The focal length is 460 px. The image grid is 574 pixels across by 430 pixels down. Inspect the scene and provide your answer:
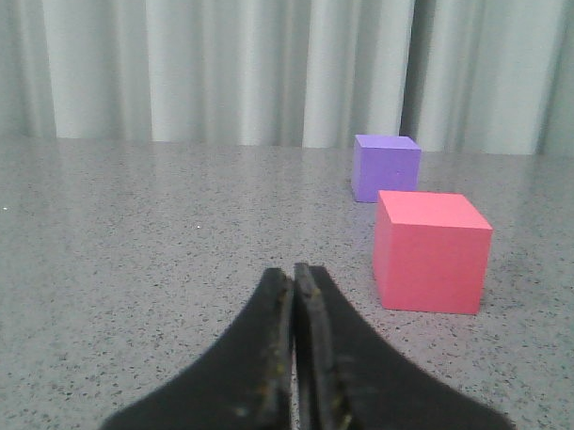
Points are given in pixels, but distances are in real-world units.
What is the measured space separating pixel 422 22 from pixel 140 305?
572mm

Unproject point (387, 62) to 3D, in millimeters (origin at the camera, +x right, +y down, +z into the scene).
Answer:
(147, -223, 667)

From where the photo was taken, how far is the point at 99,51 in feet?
2.224

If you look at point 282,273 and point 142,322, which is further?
point 142,322

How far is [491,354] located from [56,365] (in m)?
0.234

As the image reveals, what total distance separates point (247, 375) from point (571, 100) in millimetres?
801

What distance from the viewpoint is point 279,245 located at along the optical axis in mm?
384

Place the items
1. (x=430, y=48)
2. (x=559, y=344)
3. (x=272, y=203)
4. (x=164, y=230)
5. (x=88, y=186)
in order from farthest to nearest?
1. (x=430, y=48)
2. (x=88, y=186)
3. (x=272, y=203)
4. (x=164, y=230)
5. (x=559, y=344)

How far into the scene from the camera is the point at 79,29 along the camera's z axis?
65.7 cm

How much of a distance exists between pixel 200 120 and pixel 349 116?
23.3 centimetres

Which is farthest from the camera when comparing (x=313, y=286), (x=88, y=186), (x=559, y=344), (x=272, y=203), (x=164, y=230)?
(x=88, y=186)

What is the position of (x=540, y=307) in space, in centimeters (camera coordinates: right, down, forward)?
(16.8, 6.1, 31.0)

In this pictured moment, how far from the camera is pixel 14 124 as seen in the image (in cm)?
72.1

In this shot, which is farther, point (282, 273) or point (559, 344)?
point (559, 344)

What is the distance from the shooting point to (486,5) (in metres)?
0.654

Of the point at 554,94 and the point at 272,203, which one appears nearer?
the point at 272,203

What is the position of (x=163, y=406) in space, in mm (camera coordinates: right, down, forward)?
(-16, 25, 62)

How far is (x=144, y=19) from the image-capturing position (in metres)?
0.658

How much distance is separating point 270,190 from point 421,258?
0.834 ft

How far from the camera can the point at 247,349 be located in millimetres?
80

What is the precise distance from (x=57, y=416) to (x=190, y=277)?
0.131m

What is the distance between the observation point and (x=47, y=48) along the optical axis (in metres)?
0.655

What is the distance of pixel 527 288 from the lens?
0.333m
